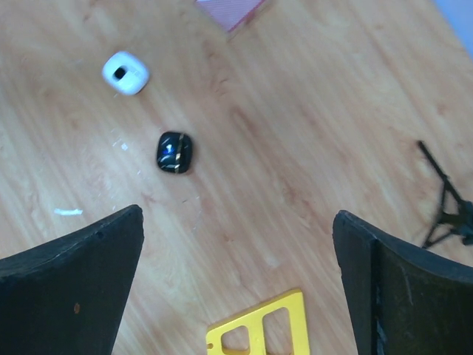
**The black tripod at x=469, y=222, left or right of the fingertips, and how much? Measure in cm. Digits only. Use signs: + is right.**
+25.8

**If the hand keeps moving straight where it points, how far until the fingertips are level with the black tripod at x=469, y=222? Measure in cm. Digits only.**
11.0

